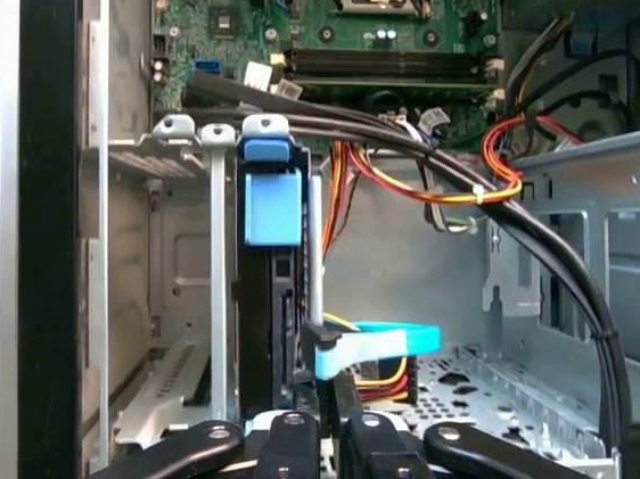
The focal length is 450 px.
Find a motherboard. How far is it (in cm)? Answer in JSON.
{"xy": [377, 23], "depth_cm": 31.6}
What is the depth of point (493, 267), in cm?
27.5
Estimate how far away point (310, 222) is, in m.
0.18
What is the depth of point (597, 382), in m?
0.23
